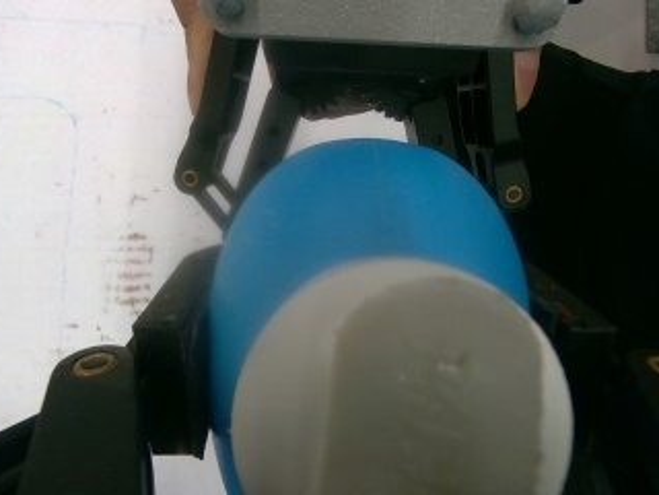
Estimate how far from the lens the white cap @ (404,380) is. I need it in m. 0.052 metres.
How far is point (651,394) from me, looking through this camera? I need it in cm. 6.2 centimetres.
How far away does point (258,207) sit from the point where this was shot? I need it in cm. 7.7 centimetres.
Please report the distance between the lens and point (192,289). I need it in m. 0.082 metres.
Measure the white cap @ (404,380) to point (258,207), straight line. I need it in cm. 4.0 centimetres.
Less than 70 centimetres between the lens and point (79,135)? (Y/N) Y.
